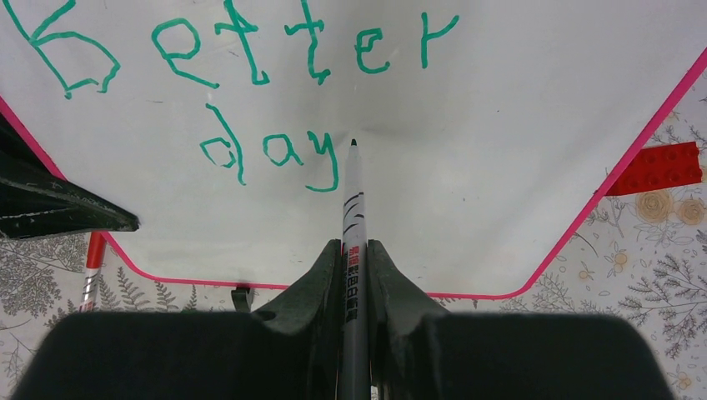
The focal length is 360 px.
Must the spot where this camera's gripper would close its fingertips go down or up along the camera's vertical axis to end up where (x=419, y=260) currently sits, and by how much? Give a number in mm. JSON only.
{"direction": "down", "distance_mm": 27}

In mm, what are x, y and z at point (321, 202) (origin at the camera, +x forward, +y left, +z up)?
(241, 24, 1)

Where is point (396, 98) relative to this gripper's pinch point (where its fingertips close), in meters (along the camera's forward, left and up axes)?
(0.032, -0.021, 0.071)

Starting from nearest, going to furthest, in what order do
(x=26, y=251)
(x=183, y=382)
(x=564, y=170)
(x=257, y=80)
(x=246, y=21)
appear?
(x=183, y=382), (x=246, y=21), (x=257, y=80), (x=564, y=170), (x=26, y=251)

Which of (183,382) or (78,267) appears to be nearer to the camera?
(183,382)

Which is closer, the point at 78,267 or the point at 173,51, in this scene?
the point at 173,51

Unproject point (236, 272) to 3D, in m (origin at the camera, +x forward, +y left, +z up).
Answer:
(0.314, 0.105, -0.060)

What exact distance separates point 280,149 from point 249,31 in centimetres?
6.7

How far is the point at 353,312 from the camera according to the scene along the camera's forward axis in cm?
10.6

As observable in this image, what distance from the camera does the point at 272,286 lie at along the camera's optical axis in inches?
12.94

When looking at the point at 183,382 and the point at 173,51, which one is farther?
the point at 173,51

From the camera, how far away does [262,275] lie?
31.6 centimetres

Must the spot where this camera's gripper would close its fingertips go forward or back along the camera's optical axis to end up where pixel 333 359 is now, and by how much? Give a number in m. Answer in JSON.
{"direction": "back", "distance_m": 0.056}

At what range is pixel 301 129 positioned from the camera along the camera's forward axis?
19.7 centimetres

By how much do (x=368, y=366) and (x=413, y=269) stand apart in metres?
0.21

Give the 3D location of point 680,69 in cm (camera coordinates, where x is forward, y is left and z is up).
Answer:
(16.6, -15.1, 6.3)

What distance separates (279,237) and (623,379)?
0.844 feet

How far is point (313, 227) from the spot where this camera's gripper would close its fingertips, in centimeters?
11.7

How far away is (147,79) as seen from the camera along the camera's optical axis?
0.581ft

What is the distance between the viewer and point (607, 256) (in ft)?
1.19

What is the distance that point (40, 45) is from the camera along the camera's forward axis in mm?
166

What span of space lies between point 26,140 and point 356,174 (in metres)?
0.20

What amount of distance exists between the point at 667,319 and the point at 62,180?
21.38 inches

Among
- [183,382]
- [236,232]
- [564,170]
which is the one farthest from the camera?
[236,232]

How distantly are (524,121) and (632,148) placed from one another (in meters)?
0.07

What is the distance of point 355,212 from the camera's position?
0.14m

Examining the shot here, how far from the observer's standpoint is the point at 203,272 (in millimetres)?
316
